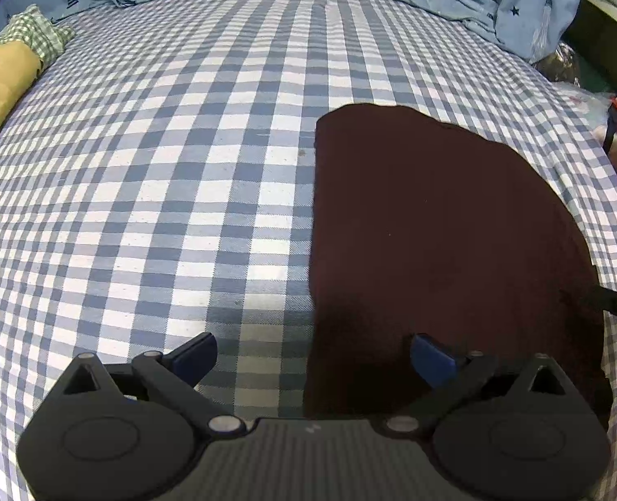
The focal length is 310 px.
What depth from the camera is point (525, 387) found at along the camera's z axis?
2.47 inches

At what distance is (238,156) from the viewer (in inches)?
11.65

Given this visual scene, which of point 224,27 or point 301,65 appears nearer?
point 301,65

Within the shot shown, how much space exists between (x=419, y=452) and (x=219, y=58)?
1.658 ft

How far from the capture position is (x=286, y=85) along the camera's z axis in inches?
14.11

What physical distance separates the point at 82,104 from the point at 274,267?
0.419 metres

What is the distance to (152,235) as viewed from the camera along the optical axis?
249mm

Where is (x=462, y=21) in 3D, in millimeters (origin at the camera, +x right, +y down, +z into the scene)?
(434, -669, 604)

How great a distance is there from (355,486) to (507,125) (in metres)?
0.524

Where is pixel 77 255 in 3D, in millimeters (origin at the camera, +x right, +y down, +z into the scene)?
(-225, 2, 234)

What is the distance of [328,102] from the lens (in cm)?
34.8

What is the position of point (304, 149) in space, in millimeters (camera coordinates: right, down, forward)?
(-4, -106, 307)

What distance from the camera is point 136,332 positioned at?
211mm

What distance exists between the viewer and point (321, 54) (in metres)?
0.409

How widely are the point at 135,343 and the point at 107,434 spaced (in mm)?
190

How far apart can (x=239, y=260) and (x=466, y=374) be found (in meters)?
0.200

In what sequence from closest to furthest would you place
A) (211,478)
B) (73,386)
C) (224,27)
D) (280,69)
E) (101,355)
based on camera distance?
(211,478) → (73,386) → (101,355) → (280,69) → (224,27)

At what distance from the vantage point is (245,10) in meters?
0.500

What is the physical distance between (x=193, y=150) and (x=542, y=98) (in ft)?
2.286

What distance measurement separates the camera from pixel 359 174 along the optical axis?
267 mm

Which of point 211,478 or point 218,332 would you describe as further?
point 218,332

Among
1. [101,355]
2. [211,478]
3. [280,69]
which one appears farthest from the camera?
[280,69]

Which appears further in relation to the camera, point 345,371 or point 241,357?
point 241,357
